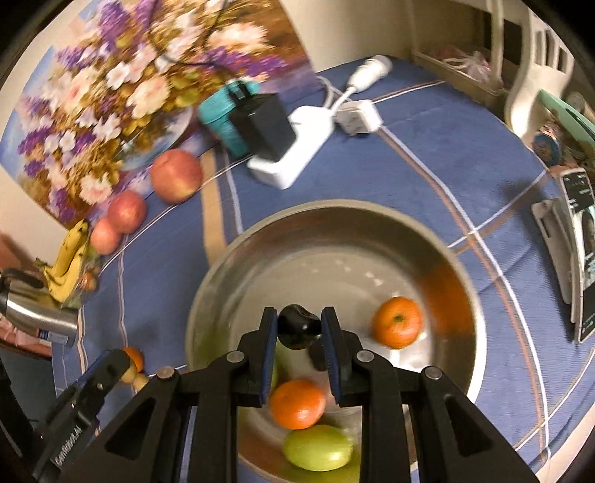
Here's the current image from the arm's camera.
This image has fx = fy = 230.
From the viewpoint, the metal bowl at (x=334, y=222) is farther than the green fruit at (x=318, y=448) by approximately 7.4 cm.
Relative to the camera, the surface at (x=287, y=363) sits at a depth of 17.3 cm.
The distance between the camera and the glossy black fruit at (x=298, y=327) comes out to 11.6 cm.
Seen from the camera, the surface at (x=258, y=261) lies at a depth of 20.2 cm.
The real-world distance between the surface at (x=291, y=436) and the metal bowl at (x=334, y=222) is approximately 17.1 cm.
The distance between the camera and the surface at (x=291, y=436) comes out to 12.6 cm.
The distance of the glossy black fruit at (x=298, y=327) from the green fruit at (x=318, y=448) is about 9.1 cm.
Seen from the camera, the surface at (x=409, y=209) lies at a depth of 18.5 cm.
